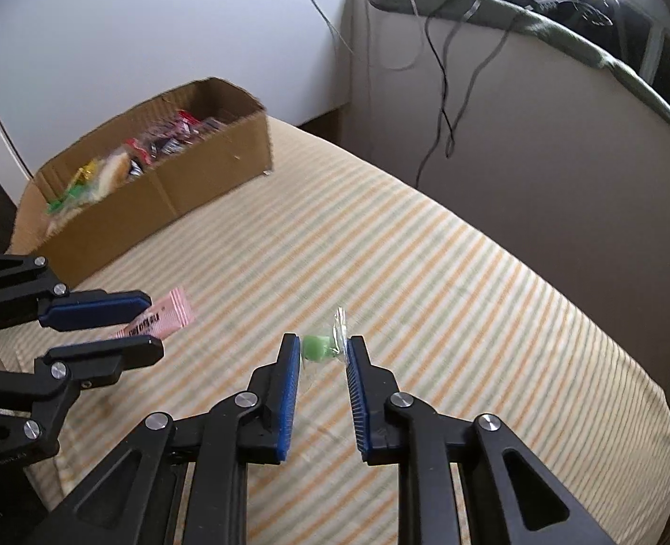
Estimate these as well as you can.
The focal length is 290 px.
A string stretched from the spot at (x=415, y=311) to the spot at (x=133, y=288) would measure 20.5 centimetres.
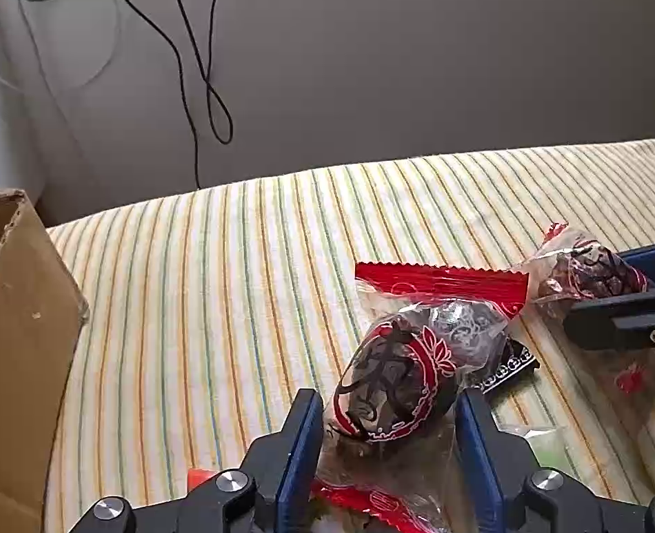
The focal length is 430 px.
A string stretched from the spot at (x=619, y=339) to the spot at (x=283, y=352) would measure 11.6 centimetres.
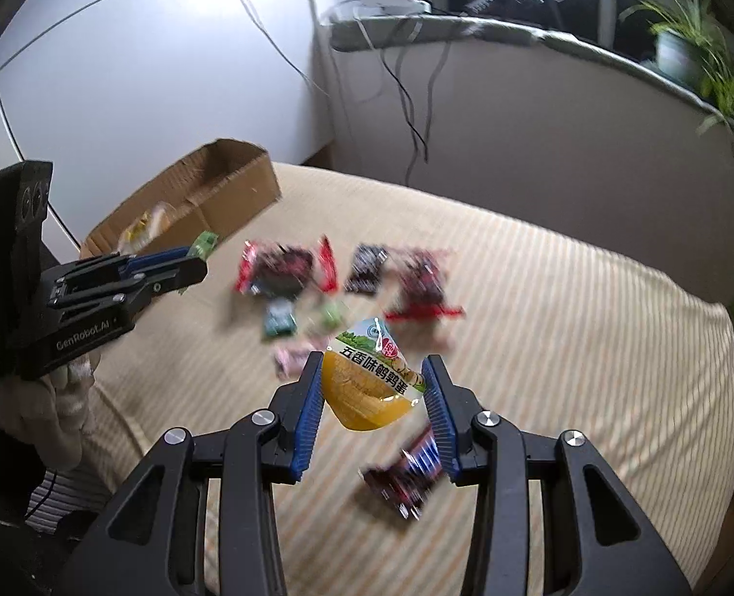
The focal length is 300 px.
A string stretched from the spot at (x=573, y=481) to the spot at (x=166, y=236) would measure 32.2 centimetres.
